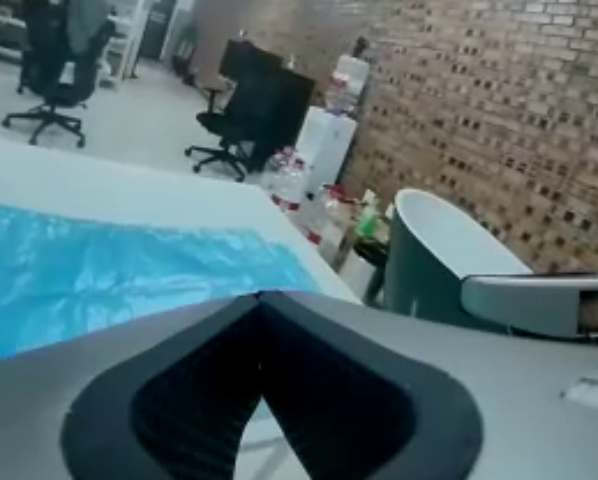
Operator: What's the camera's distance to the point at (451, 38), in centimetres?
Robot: Approximately 185.3cm.
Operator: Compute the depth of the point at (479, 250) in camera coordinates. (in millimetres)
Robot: About 1738mm.
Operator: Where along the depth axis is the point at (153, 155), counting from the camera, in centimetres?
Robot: I'd estimate 260.8cm.
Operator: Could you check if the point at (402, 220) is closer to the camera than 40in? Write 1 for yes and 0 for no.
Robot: 0
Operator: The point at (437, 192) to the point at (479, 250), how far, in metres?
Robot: Straight line: 0.456m.
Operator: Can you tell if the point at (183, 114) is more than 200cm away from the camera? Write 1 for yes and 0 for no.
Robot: 1
